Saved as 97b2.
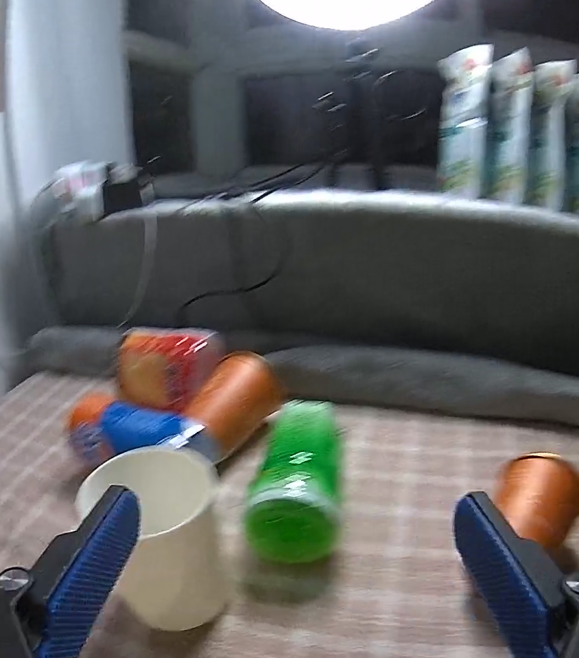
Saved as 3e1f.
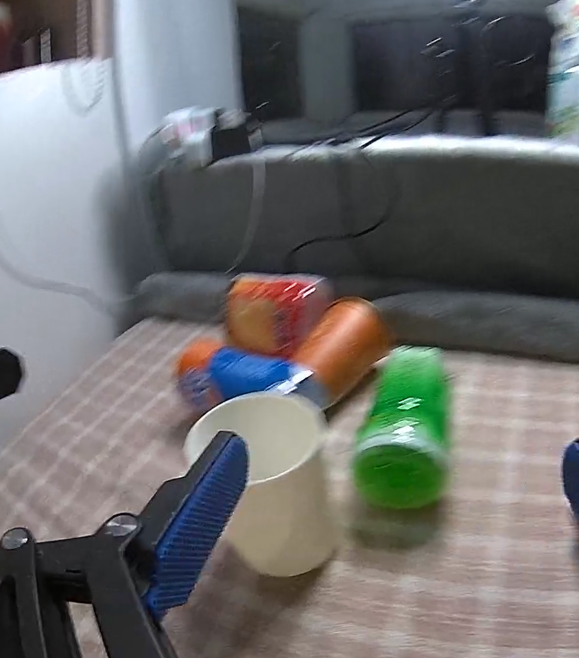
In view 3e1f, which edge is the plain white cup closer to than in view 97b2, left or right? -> right
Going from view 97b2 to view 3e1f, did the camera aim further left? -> yes
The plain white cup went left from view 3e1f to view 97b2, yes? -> yes
